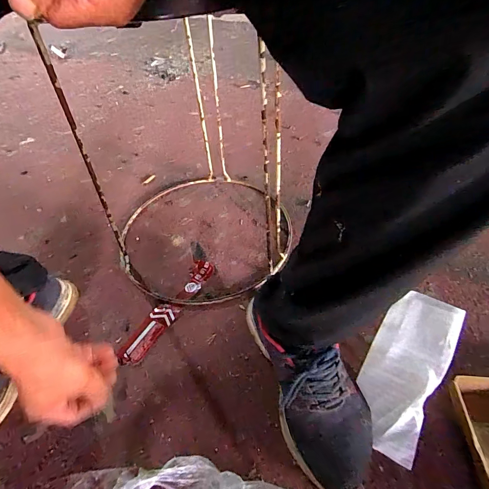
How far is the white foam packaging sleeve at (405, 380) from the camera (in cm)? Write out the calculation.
Opposite edges: (433, 298), (376, 451)
Physical span ≈ 21.4 cm
Span in pixels = √((433 - 376)² + (451 - 298)²) = 163 px
Focal length ≈ 330 px
Depth = focal length · physical span / span in pixels = 330 · 21.4 / 163 = 43.3 cm
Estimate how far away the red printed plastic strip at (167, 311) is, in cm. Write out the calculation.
Opposite edges: (202, 247), (123, 364)
Physical span ≈ 25.1 cm
Span in pixels = √((202 - 123)² + (364 - 247)²) = 141 px
Depth = focal length · physical span / span in pixels = 330 · 25.1 / 141 = 58.7 cm
